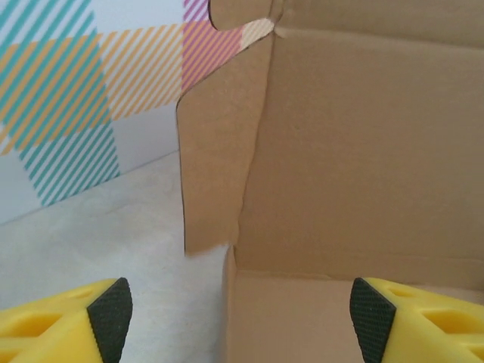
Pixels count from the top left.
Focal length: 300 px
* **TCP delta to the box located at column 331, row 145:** right 53mm, up 17mm, forward 93mm
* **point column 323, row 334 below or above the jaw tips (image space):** below
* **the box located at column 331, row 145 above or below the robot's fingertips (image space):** above
